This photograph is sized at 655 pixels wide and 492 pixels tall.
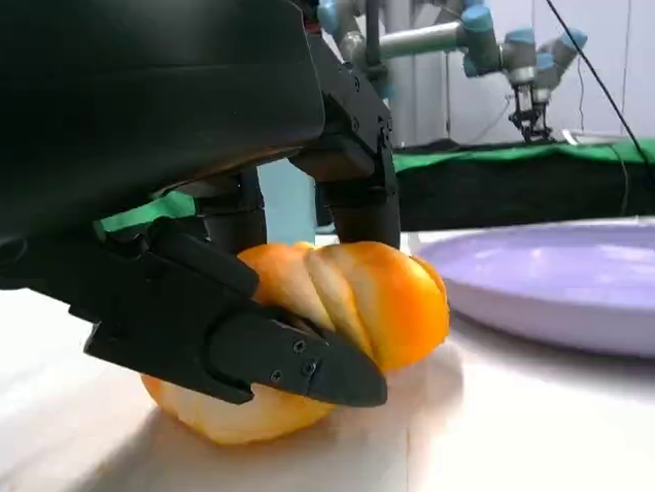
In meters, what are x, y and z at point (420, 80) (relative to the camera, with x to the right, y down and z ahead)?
(0.397, -0.706, 1.723)

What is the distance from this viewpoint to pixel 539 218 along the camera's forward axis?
0.719m

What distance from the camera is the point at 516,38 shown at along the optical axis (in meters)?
1.055

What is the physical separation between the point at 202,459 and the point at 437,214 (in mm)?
703

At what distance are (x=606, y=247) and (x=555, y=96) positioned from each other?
1.841 metres

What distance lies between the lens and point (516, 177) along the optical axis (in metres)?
0.721

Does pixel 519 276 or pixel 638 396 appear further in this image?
pixel 519 276

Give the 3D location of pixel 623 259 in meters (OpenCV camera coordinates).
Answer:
(0.199, 0.009, 0.268)

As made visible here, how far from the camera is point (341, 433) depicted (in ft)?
0.425

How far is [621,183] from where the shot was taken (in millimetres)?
685

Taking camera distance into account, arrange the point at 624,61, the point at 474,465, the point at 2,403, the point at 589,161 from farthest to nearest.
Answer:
the point at 624,61
the point at 589,161
the point at 2,403
the point at 474,465

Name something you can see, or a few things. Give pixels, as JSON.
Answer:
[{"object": "bread", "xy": [347, 307]}]

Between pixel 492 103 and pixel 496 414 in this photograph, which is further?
pixel 492 103

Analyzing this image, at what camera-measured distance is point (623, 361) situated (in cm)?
15.5

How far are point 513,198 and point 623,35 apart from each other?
1575mm

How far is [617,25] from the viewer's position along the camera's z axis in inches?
66.95

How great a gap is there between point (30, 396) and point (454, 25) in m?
1.262

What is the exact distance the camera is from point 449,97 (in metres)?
1.869
